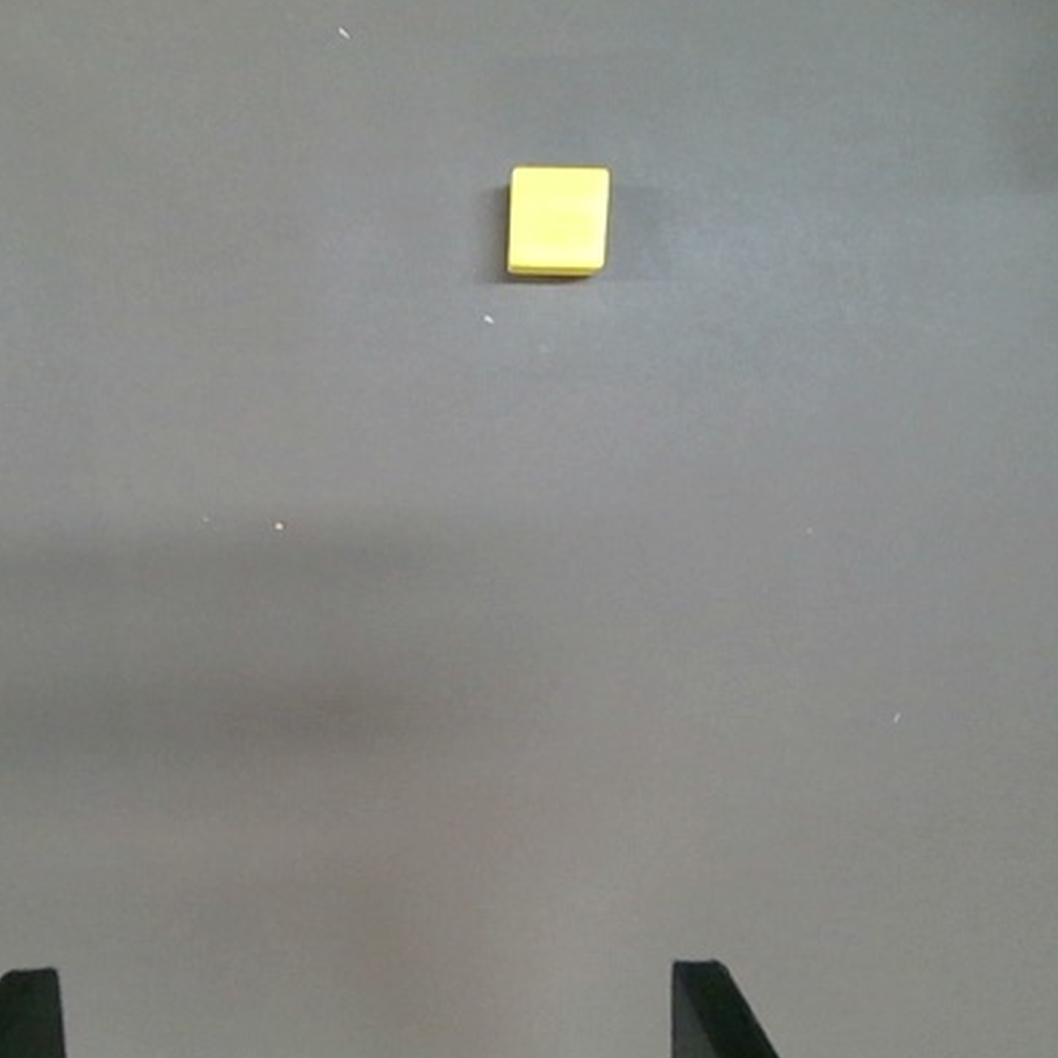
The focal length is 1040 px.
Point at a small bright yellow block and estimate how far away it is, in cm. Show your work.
Pixel: (557, 217)
Edges: (556, 273), (560, 169)
Span in the image = √((560 − 556)² + (273 − 169)²) = 104 px
True span ≈ 5.1 cm
Distance from the camera = focal length × true span ÷ span in the image = 1040 × 5.1 ÷ 104 = 51.0 cm
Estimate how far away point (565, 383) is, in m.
0.595
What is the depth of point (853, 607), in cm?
61.0
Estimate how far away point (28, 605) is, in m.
0.640
